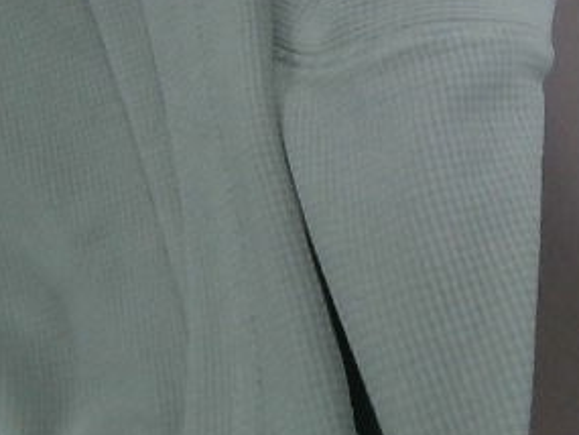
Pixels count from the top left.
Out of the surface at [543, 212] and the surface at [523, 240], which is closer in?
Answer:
The surface at [523, 240] is closer.
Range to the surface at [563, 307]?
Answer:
The camera is 9.8 in from the surface at [563, 307].
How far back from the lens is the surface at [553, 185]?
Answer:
It's 9.9 in away.
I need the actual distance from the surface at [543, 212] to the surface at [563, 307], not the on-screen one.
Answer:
Around 1.0 in, point to point.
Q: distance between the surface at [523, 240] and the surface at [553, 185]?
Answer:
~3.6 in
